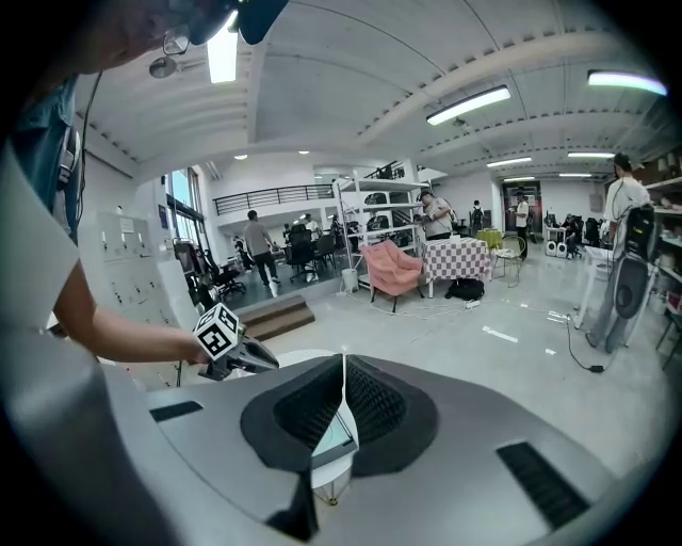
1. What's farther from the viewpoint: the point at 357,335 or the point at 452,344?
the point at 357,335
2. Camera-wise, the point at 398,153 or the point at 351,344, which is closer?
the point at 351,344
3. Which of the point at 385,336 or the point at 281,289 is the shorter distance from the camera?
the point at 385,336
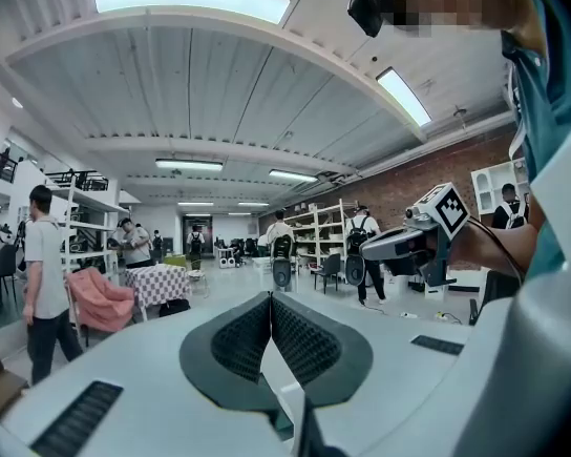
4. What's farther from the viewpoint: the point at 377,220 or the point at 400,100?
the point at 377,220
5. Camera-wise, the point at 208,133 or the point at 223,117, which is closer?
the point at 223,117
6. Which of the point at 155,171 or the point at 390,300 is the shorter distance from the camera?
the point at 390,300
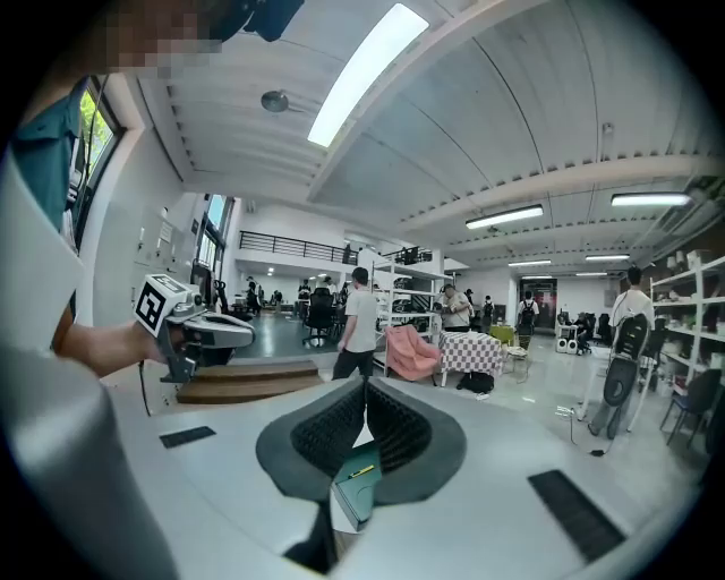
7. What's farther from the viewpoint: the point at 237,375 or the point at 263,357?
the point at 263,357
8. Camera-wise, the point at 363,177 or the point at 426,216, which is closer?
the point at 363,177
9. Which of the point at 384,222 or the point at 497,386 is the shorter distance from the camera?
the point at 497,386
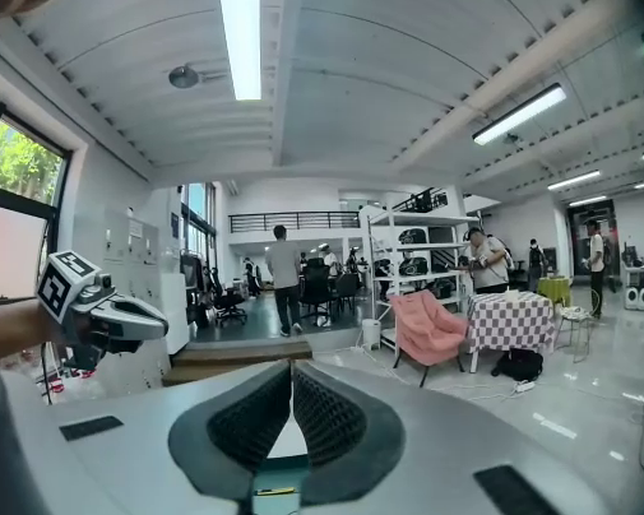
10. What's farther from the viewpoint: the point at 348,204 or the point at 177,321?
the point at 348,204
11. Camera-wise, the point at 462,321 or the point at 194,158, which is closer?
the point at 462,321
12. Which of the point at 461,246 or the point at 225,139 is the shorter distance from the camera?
the point at 225,139
